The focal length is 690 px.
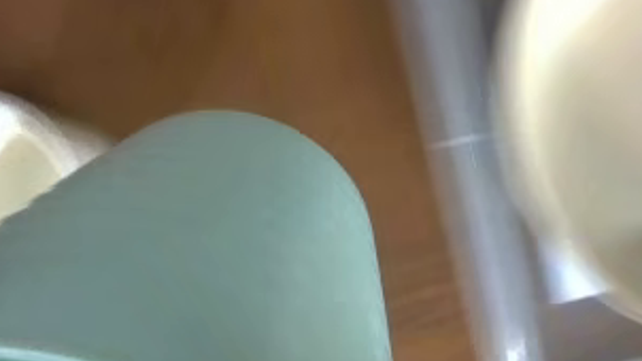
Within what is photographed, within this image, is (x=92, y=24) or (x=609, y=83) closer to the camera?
(x=609, y=83)

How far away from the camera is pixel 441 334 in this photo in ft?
1.143

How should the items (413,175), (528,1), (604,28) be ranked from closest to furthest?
(528,1), (604,28), (413,175)

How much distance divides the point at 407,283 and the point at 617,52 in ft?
0.495

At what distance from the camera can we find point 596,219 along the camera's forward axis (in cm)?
29.0

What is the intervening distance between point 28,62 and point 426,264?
0.220 m

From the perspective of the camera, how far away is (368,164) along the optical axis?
343 millimetres

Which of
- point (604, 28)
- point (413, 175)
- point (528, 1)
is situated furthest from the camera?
point (413, 175)

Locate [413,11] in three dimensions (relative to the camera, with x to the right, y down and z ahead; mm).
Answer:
(45, -81, 333)

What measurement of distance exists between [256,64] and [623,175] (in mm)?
182

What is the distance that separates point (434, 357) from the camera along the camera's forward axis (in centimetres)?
35.0

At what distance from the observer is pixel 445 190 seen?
1.116 ft

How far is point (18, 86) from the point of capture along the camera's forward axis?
1.183ft

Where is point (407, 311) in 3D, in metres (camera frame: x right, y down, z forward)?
(0.045, 0.067, 0.349)

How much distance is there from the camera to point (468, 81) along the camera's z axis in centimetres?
33.2

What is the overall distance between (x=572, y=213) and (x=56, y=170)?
0.249 meters

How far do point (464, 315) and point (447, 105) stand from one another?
0.107 m

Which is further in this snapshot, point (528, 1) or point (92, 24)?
point (92, 24)

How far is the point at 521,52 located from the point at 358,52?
88 mm

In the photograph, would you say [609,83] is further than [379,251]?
No

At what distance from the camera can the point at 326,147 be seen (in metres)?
0.345

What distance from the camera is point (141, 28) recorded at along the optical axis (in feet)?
1.149

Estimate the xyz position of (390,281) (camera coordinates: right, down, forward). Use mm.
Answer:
(36, 52, 349)
